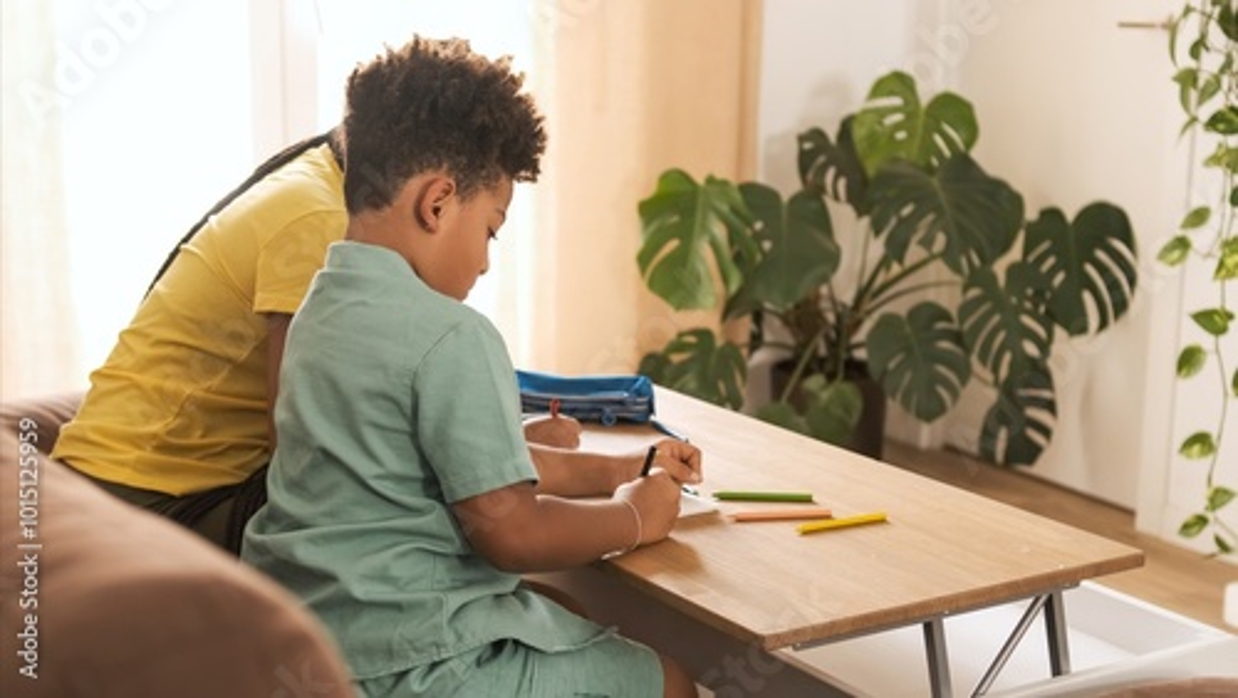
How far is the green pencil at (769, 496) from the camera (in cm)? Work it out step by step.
Edge pixels: (712, 495), (813, 497)
Physical size across the line of sight ≈ 11.7 cm
Size in pixels = √((813 − 712)² + (497 − 495)²) = 101 px
Focal length ≈ 1750 px
Distance from the camera = focal length × physical size ÷ size in pixels = 1750 × 11.7 ÷ 101 = 202.7 cm
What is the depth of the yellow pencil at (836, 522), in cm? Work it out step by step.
Edge pixels: (797, 530), (887, 515)
Physical size across the line of sight ≈ 10.0 cm
Size in pixels = √((887 − 797)² + (530 − 515)²) = 91 px
Distance from the camera = focal length × physical size ÷ size in pixels = 1750 × 10.0 ÷ 91 = 192.3 cm
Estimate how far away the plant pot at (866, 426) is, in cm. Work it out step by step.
Edge pixels: (771, 367), (883, 445)
Physical size across the line of sight ≈ 34.6 cm
Size in pixels = √((883 − 771)² + (445 − 367)²) = 136 px
Distance from the camera = focal length × physical size ÷ size in pixels = 1750 × 34.6 ÷ 136 = 445.2 cm
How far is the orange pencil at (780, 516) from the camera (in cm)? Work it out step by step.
Edge pixels: (728, 517), (831, 512)
Physical size across the line of sight ≈ 11.5 cm
Size in pixels = √((831 − 728)² + (517 − 512)²) = 103 px
Distance from the camera = focal length × physical size ÷ size in pixels = 1750 × 11.5 ÷ 103 = 195.4 cm
